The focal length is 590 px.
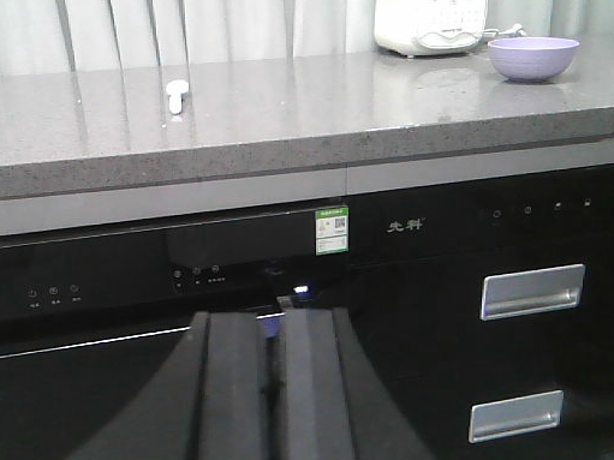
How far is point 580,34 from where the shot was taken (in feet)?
4.81

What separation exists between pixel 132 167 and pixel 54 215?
0.363ft

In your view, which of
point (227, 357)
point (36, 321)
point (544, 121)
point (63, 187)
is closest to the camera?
point (227, 357)

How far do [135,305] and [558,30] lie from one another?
1.23 m

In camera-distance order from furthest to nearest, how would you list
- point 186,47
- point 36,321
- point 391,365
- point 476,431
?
1. point 186,47
2. point 476,431
3. point 391,365
4. point 36,321

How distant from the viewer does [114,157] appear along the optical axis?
682 millimetres

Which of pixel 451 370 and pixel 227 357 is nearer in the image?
pixel 227 357

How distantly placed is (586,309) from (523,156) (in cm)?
30.2

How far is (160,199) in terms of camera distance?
72.2 centimetres

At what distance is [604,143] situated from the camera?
85.3 centimetres

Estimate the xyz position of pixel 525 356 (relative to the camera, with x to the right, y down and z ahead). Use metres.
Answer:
(0.344, 0.198, 0.982)

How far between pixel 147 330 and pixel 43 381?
5.44 inches

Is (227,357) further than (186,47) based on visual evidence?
No

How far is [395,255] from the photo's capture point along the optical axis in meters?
0.84

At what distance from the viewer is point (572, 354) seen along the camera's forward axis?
1008 mm

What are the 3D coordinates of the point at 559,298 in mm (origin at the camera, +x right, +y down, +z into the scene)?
(384, 104, 950)

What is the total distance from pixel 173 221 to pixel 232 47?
690mm

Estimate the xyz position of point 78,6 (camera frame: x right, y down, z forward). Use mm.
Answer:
(-466, -457, 1177)

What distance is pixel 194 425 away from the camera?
8.0 centimetres

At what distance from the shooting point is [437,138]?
77.5 centimetres

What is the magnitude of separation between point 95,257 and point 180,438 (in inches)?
27.15

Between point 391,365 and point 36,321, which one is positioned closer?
point 36,321

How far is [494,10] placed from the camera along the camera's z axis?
140.2 cm
